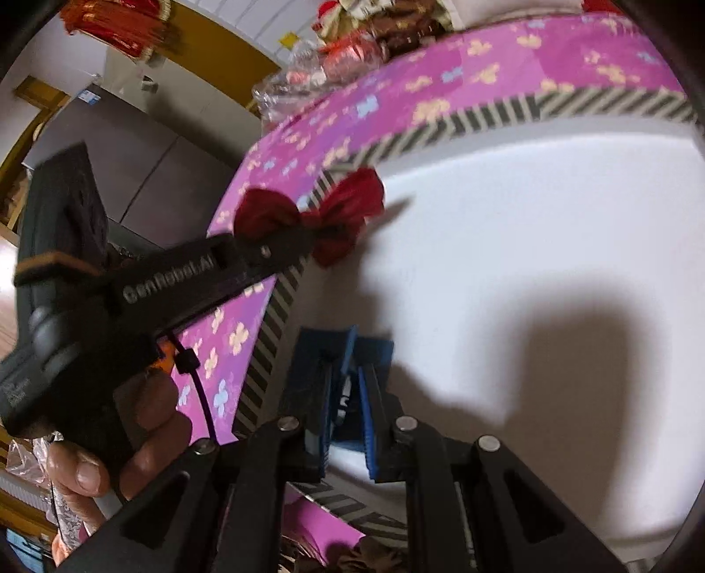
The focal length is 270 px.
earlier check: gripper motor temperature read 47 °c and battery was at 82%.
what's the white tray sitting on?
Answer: it's sitting on a purple cloth with flowers on it.
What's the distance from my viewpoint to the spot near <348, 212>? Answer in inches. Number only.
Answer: 6.2
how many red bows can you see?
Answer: just one
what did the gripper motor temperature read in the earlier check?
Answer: it read 47 °c.
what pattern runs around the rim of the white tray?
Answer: it has slanted dark and light stripes.
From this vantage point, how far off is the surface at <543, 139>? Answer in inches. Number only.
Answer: 4.5
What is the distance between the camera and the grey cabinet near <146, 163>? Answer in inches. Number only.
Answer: 34.1
